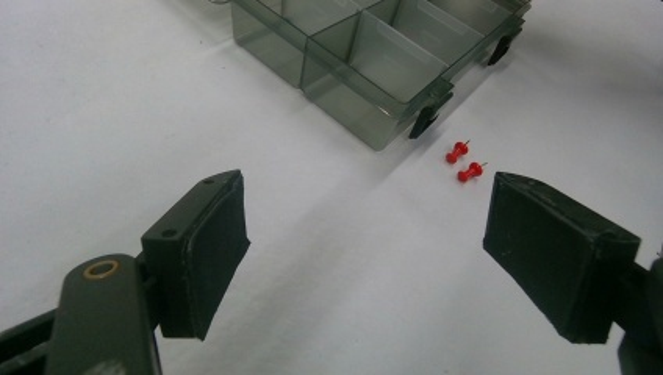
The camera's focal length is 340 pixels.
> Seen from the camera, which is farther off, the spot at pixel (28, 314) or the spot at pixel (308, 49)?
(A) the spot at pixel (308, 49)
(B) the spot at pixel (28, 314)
A
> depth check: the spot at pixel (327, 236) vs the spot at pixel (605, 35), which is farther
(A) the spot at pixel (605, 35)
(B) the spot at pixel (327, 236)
A
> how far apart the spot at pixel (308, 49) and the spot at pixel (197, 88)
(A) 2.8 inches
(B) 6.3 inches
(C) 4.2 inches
A
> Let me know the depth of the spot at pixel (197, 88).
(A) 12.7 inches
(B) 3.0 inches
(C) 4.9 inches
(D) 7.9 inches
D
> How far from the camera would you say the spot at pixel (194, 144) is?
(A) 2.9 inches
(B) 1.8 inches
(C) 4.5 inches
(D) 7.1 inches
D
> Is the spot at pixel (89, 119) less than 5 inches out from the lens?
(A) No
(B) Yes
A
